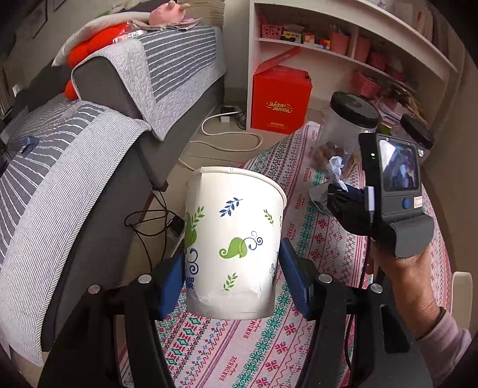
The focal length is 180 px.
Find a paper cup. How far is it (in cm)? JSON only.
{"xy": [234, 208], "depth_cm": 9.4}
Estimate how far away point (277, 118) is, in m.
0.811
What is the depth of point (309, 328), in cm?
18.3
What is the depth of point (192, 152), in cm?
77.4
